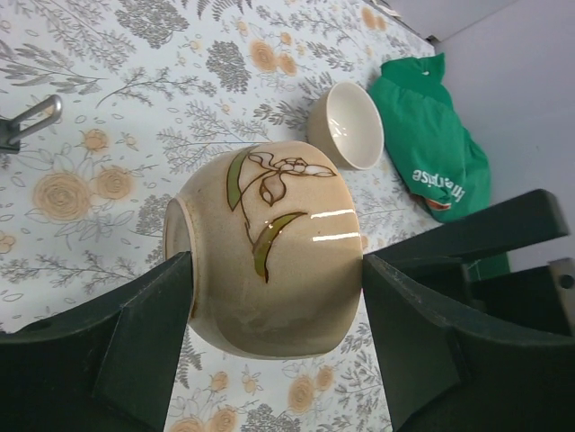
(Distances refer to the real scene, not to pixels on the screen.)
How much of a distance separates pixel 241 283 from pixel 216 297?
0.040 ft

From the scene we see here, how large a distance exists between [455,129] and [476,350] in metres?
0.607

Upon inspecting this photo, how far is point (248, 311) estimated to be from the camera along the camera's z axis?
0.446 feet

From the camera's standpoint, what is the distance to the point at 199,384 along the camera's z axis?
330 millimetres

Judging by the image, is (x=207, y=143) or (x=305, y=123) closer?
(x=207, y=143)

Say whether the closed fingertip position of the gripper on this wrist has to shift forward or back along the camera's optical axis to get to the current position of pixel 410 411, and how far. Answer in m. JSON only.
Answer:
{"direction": "back", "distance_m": 0.056}

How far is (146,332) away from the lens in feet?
0.319

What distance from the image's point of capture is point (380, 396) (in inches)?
19.82

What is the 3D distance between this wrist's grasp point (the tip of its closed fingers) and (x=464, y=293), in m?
0.103

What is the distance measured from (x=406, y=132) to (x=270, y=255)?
0.495 metres

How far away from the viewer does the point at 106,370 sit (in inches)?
2.96

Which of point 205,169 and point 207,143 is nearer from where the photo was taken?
point 205,169

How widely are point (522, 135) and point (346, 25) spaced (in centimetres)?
42.0

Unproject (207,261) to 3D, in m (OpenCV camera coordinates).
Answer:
(-0.029, 0.016, 0.138)

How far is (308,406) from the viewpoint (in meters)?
0.414

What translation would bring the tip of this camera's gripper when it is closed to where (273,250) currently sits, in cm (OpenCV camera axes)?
(-0.1, -0.6, -1.6)

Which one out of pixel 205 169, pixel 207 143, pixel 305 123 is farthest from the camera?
pixel 305 123

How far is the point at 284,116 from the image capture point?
44.7 centimetres

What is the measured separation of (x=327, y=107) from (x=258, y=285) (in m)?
0.320

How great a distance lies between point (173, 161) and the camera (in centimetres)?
34.1

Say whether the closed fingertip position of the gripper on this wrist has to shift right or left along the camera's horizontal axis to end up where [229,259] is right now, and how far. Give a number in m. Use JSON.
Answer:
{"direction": "left", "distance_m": 0.018}

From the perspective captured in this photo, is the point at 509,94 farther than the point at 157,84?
Yes

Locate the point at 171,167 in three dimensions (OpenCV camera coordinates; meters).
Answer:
(-0.105, -0.050, 0.339)

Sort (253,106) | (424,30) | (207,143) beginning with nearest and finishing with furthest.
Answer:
(207,143)
(253,106)
(424,30)

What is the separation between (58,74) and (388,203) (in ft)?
1.549

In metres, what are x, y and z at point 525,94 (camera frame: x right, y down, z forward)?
(0.483, -0.247, 0.687)

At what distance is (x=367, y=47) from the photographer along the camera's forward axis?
0.595 metres
